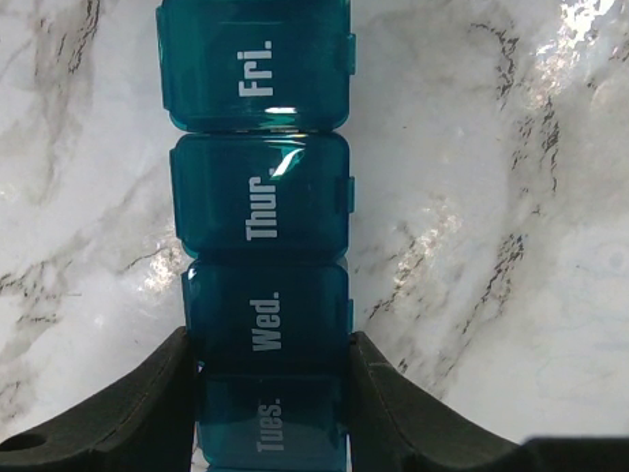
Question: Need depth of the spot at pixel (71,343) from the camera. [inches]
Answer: 6.1in

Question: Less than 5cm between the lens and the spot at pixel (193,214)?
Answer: no

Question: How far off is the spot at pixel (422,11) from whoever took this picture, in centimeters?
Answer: 13.3cm

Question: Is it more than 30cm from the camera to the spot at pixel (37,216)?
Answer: no

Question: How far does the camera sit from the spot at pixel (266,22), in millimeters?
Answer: 110mm

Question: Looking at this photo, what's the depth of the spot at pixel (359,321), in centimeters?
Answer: 15.2cm

